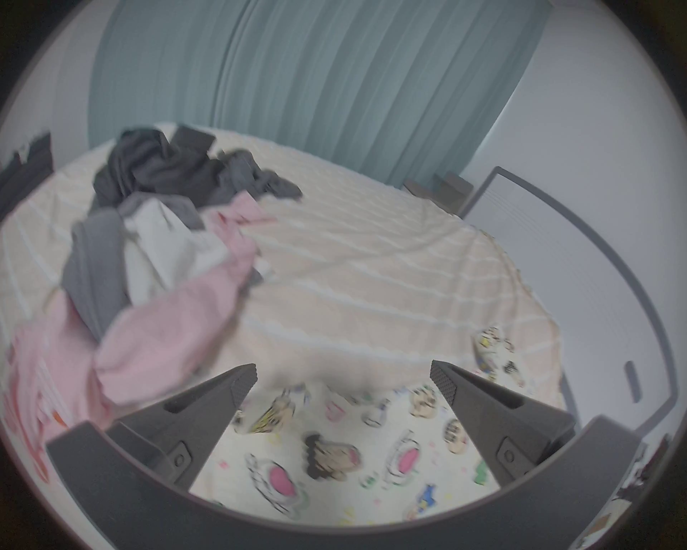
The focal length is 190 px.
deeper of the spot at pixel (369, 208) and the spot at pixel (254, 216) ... the spot at pixel (369, 208)
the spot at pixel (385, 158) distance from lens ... 43.6 inches
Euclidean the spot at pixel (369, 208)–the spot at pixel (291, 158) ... 16.6 inches
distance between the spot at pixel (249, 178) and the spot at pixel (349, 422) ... 17.5 inches
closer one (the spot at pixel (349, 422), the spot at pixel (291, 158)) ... the spot at pixel (349, 422)
